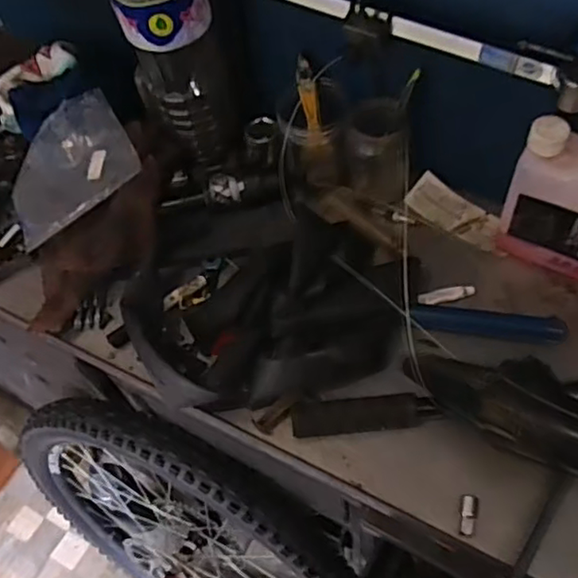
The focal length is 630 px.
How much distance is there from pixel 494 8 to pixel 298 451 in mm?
463

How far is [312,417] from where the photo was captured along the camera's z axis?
0.626m

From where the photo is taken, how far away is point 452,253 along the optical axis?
0.745 meters

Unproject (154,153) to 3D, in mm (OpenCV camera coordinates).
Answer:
(-167, -169, 814)

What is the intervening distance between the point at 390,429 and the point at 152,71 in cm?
49.8

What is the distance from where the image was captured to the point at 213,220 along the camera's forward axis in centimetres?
80.1

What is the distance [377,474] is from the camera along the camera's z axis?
0.616 meters

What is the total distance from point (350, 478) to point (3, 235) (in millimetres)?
527

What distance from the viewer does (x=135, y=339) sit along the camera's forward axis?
67.3cm

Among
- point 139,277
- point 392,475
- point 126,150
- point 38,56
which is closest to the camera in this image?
point 392,475

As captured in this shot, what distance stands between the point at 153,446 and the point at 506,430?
470mm

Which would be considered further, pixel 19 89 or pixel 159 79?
pixel 19 89

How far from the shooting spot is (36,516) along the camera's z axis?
4.821 feet

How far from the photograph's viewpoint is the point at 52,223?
0.794 metres

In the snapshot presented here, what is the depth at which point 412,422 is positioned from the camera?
62.3 cm

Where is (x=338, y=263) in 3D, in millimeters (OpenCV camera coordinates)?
(56, -28, 704)

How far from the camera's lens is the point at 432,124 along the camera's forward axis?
739 mm

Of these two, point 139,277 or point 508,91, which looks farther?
point 139,277

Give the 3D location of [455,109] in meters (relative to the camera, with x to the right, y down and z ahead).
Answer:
(0.186, -0.199, 0.698)

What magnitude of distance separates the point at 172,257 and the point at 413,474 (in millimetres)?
385

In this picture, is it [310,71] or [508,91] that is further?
[310,71]

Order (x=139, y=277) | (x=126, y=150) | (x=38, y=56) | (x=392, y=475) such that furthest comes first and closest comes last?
(x=38, y=56), (x=126, y=150), (x=139, y=277), (x=392, y=475)

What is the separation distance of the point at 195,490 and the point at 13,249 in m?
0.382
